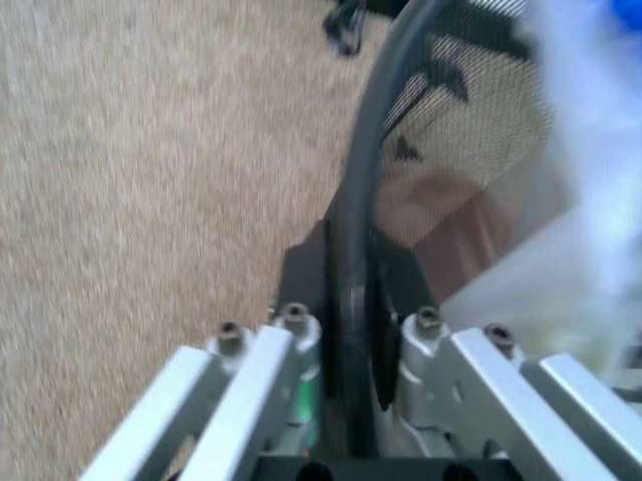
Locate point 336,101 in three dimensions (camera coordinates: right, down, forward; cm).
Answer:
(2.2, -13.4, 41.3)

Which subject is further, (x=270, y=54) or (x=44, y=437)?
(x=270, y=54)

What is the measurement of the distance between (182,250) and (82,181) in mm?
103

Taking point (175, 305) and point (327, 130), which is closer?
point (175, 305)

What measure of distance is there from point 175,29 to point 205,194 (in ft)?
0.502

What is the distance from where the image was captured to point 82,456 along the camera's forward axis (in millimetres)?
269

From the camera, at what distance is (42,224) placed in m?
0.294

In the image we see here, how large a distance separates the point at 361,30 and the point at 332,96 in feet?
0.324

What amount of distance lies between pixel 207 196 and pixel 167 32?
15.3cm

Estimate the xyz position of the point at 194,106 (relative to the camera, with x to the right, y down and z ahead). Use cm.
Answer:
(-13.6, -11.1, 35.4)

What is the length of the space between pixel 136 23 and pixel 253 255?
0.232 metres

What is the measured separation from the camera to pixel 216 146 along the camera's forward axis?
352 mm

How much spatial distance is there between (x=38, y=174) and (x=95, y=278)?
90 millimetres

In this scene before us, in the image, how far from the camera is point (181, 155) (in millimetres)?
339

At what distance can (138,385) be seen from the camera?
290 millimetres

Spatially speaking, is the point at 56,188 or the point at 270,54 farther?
the point at 270,54

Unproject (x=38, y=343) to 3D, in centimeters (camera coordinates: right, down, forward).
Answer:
(-24.0, 6.5, 27.7)

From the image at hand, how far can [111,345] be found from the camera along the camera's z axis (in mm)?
291

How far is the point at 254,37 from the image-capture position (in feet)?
1.292

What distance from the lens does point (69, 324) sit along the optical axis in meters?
0.285

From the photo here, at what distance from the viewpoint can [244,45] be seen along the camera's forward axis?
38.8 cm
